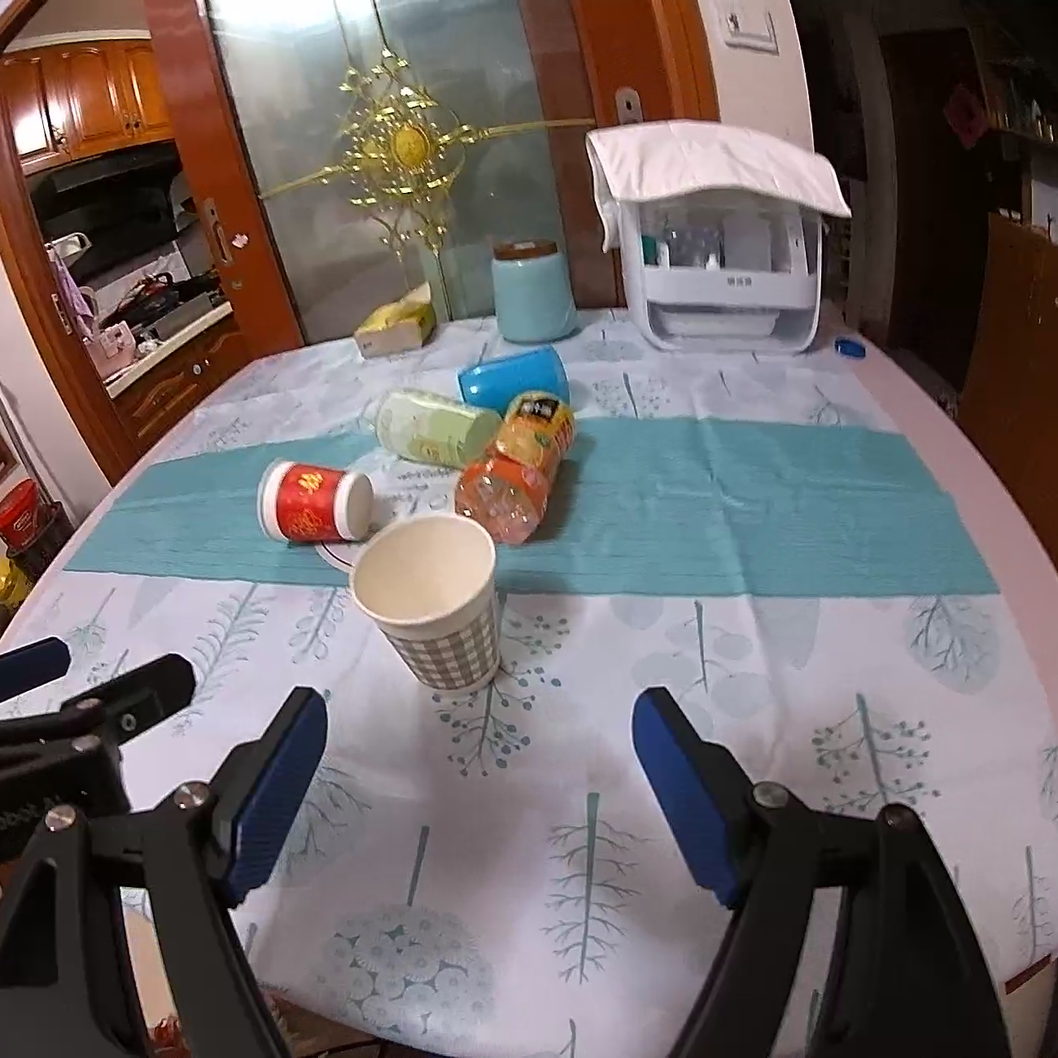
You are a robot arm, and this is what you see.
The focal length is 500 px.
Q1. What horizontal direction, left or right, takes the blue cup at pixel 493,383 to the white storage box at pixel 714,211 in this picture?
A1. Right

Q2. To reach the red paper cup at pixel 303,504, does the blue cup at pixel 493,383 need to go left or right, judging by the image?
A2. Left

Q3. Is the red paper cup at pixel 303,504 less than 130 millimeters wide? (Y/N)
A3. Y

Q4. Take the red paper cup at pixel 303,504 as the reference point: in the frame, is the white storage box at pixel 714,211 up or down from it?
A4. Up

